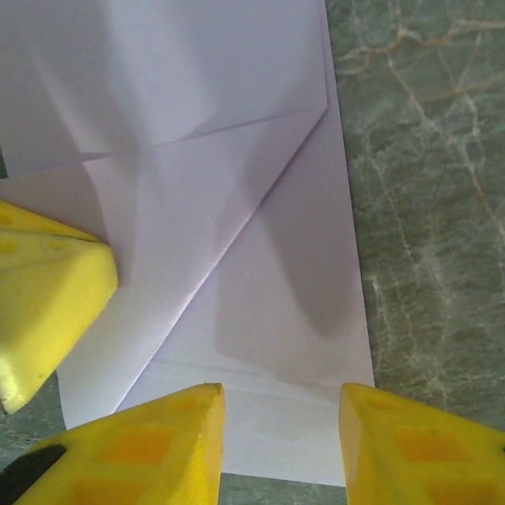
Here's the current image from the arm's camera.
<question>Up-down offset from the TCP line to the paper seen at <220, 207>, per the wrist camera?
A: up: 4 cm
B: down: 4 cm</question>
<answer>A</answer>
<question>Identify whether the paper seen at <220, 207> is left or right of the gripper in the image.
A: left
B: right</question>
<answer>A</answer>
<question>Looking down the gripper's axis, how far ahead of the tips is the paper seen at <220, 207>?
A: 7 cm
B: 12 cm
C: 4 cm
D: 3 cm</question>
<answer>D</answer>
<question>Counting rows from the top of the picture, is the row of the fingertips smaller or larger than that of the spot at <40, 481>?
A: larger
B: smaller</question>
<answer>B</answer>
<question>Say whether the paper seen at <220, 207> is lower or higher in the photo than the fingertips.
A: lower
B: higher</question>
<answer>B</answer>
